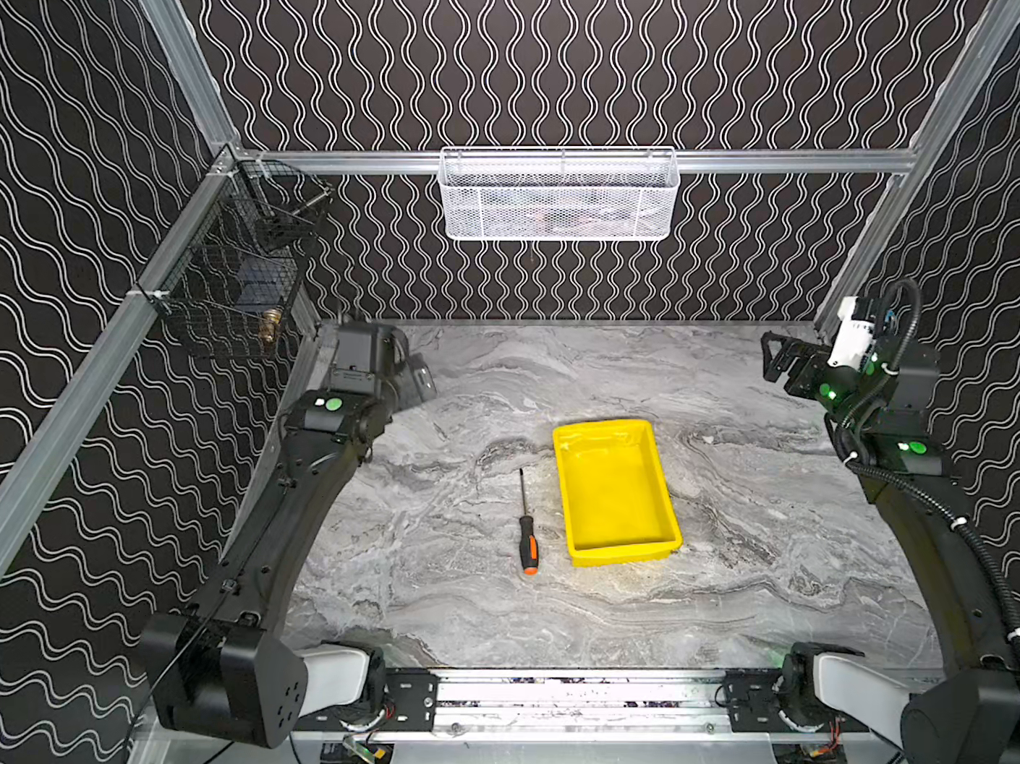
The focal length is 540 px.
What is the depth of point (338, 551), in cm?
90.0
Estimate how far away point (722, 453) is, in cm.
101.8
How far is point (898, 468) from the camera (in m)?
0.530
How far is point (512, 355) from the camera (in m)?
1.187
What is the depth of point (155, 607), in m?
0.772
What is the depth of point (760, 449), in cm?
103.1
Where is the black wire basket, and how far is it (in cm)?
(231, 285), 95.8 cm
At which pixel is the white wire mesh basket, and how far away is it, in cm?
(576, 194), 61.6 cm
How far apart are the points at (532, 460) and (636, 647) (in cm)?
36.1
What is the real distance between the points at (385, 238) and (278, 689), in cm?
87.5
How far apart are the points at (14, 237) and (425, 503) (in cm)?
64.0
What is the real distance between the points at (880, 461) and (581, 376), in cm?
65.3
